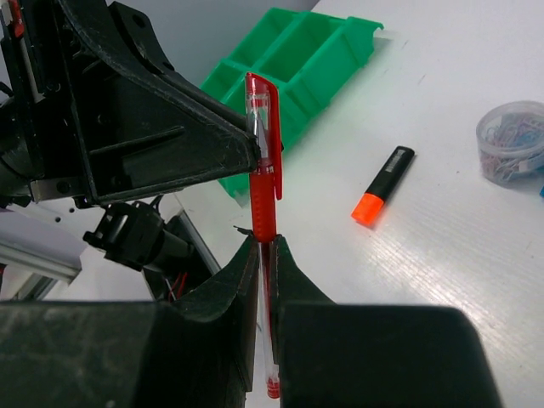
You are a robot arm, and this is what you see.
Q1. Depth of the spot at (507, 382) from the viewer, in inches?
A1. 9.9 in.

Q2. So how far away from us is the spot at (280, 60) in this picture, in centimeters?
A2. 56.2 cm.

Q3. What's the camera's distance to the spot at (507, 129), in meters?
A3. 0.299 m.

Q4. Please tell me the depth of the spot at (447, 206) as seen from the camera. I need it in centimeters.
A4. 34.2 cm.

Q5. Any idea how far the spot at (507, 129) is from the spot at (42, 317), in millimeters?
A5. 361 mm.

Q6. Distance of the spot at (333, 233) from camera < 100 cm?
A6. Yes.

